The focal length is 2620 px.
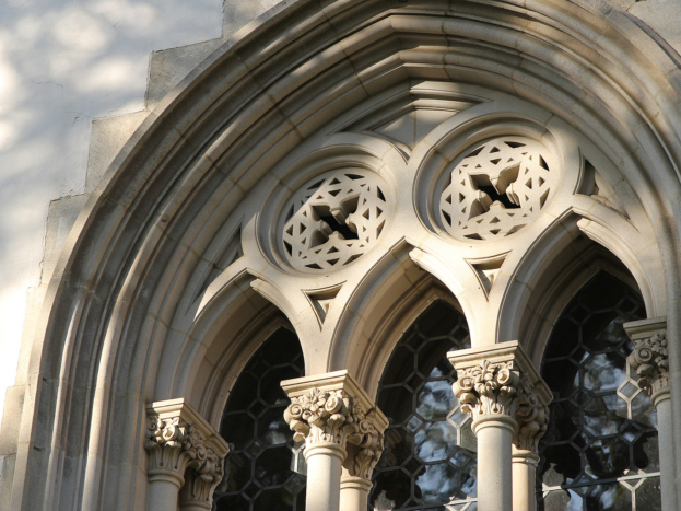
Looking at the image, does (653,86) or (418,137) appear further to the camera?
(418,137)

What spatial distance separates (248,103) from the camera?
1767 centimetres

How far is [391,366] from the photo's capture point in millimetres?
17062

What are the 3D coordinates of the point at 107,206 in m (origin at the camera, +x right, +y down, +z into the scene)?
(-1.53, -0.32, 17.30)

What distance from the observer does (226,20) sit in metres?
18.1

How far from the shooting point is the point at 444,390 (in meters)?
16.8

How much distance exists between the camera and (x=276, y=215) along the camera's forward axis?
58.5ft

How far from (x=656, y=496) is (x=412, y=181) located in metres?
3.12

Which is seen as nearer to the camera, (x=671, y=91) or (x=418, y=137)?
(x=671, y=91)

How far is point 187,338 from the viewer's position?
1725cm

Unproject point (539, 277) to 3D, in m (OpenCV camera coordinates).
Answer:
(1.21, 0.13, 15.90)

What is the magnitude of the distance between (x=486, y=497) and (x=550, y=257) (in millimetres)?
2004

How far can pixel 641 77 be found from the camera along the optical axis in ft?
49.3

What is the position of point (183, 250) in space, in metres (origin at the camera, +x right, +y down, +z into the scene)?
(-1.05, -0.04, 17.52)

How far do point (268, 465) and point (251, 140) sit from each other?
2237 millimetres

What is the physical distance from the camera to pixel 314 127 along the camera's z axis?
1803 cm

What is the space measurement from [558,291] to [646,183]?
60.1 inches

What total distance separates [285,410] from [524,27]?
2809 millimetres

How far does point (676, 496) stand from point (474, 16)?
4780 mm

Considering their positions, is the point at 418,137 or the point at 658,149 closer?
the point at 658,149

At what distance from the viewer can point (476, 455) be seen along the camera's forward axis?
16.1 metres
